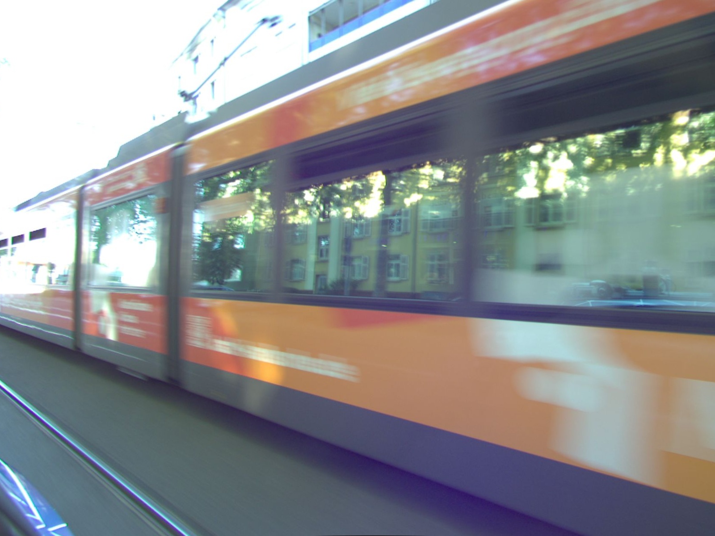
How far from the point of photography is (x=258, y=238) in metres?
3.98

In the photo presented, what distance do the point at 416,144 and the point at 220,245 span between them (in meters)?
2.62

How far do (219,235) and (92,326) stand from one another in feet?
11.6

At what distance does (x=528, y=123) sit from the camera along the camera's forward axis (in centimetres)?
226

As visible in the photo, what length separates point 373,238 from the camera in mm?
3148

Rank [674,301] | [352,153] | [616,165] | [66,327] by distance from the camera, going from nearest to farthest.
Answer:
[674,301]
[616,165]
[352,153]
[66,327]

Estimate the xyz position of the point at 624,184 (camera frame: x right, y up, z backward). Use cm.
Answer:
(121, 37, -196)

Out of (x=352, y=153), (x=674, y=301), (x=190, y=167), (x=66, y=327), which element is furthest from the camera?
(x=66, y=327)

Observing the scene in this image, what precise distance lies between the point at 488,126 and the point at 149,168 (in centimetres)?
454

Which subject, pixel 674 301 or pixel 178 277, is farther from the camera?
pixel 178 277

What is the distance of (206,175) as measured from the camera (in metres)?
4.53

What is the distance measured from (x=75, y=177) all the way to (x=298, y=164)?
267 inches

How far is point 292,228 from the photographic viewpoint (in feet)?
11.8

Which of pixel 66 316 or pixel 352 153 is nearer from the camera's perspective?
pixel 352 153

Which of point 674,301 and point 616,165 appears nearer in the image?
point 674,301

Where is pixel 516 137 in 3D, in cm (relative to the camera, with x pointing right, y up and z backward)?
(84, 67, -231)

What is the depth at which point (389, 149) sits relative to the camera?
9.50ft

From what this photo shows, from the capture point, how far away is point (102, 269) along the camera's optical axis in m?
6.63

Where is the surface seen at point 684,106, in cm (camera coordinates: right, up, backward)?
(132, 63, -174)

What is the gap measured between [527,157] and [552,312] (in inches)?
112

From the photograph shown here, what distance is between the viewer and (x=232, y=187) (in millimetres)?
4209

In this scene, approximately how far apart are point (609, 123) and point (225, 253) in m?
3.45

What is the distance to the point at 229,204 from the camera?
427cm
